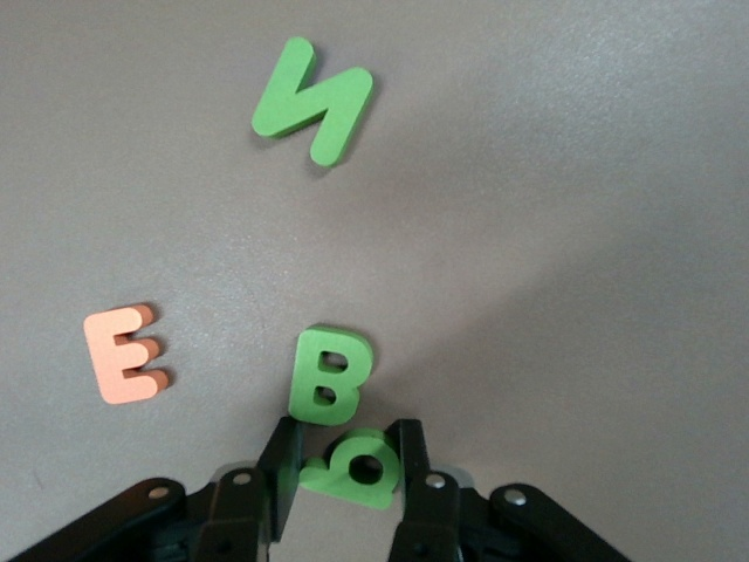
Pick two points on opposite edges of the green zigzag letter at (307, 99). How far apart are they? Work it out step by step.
Real size ~ 3.0 cm
Opposite edges: (269, 80), (356, 124)
Size in the image = sqrt((356 - 269)**2 + (124 - 80)**2) = 97 px
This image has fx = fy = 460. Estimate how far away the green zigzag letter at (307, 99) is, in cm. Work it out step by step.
Distance from the camera = focal length * real size / size in the image = 460 * 3.0 / 97 = 14.2 cm
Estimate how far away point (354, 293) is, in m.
0.153
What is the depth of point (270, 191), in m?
0.150
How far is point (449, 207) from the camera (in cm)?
14.9
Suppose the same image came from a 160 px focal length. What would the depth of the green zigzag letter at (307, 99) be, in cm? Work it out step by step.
Distance from the camera = focal length * real size / size in the image = 160 * 3.0 / 97 = 4.9 cm
